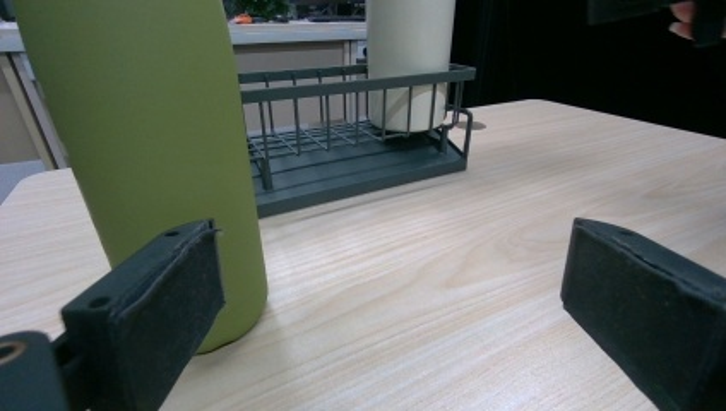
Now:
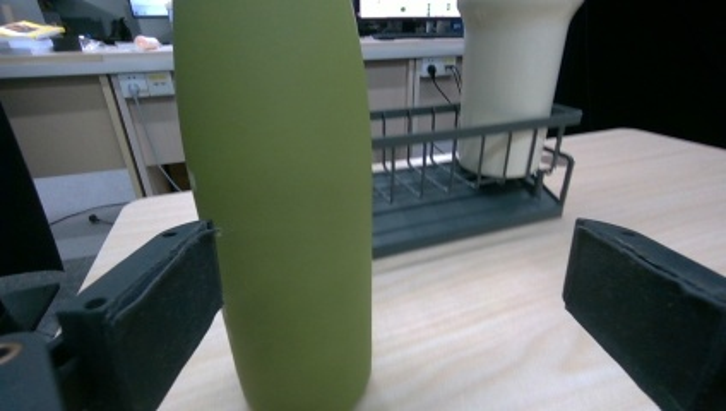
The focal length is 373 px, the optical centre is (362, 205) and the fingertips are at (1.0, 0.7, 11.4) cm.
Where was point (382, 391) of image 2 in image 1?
[279, 317]
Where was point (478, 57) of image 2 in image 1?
[378, 12]
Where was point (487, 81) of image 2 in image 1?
[386, 37]
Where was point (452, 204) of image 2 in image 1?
[363, 159]
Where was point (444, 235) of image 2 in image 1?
[354, 187]
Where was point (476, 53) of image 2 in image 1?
[377, 9]
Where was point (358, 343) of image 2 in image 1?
[254, 278]
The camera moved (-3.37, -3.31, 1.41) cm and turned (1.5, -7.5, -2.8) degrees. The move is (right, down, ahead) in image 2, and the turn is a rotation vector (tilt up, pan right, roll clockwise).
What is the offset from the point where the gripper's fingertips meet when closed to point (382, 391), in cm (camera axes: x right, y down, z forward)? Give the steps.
Same point in image 1: (279, 317)
Lens distortion: small
Without the rotation = (279, 317) rotated by (-1.5, 7.5, 2.8) degrees = (323, 322)
Parallax in y = 322 - 391 = -69 px
Pixels from centre = 322 - 205 = 117 px
Depth = (focal length * move down - pixels from centre * move ahead) / parallax = (373 * (-3.31) - 117 * 1.41) / (-69) = (-1234.63 - 164.97) / (-69) = -1399.6 / (-69) = 20.3 cm
Right of the camera = (x - centre x) * depth / focal length = (382 - 362) * 20.3 / 373 = 1.1 cm
Down from the camera = (y - centre y) * depth / focal length = (391 - 205) * 20.3 / 373 = 10.1 cm
Offset = (right, down, depth) - fingertips = (1.1, 10.1, 20.3) - (1.0, 0.7, 11.4) = (0.1, 9.4, 8.9) cm
Between the fingers? no
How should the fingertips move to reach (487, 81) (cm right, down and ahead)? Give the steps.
Same point in image 1: (386, 37)
Lens distortion: small
Without the rotation = (386, 37) rotated by (-1.5, 7.5, 2.8) degrees = (443, 48)
Parallax in x = 443 - 487 = -44 px
Pixels from centre = 443 - 362 = 81 px
Depth = (focal length * move right - pixels from centre * move ahead) / parallax = (373 * (-3.37) - 81 * 1.41) / (-44) = (-1257.01 - 114.21) / (-44) = -1371.22 / (-44) = 31.2 cm
Right of the camera ~ 10.4 cm
Down from the camera ~ -10.5 cm
Offset = (right, down, depth) - fingertips = (10.4, -10.5, 31.2) - (1.0, 0.7, 11.4) = (9.4, -11.2, 19.8) cm
Between the fingers? no
